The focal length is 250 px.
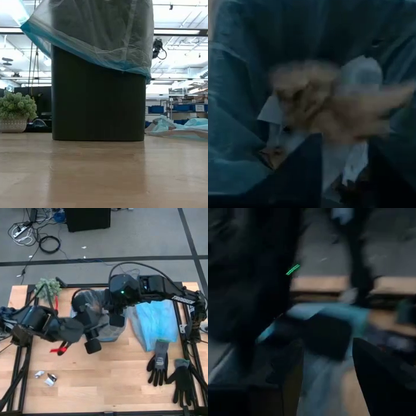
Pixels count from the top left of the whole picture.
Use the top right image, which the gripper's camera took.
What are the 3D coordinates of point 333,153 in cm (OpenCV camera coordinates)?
(2.1, 4.7, 22.4)

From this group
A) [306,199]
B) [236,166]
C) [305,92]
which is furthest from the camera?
[305,92]

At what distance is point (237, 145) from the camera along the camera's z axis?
0.176m

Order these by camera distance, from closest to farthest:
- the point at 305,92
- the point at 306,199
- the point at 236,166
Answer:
1. the point at 306,199
2. the point at 236,166
3. the point at 305,92

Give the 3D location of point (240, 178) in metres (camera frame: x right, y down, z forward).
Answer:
(-0.046, 0.049, 0.159)

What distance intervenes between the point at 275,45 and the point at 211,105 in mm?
89

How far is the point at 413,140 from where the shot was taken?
0.206 metres

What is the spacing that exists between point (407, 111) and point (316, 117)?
82 millimetres

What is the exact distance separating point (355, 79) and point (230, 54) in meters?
0.116

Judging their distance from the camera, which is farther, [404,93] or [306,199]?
[404,93]

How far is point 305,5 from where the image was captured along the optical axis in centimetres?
18.7

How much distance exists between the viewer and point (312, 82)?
0.719ft

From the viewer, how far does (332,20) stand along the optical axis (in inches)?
7.89

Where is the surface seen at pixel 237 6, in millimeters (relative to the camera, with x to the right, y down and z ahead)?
(-55, -72, 176)

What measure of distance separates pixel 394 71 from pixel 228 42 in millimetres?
149

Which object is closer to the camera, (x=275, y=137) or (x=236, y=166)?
(x=236, y=166)

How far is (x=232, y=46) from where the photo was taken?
177mm

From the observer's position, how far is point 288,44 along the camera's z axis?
21.6 cm

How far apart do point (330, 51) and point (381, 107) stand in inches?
2.87

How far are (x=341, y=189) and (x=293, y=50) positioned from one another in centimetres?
14.6

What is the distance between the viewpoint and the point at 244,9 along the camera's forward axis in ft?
0.587

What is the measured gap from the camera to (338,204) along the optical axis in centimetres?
24.5
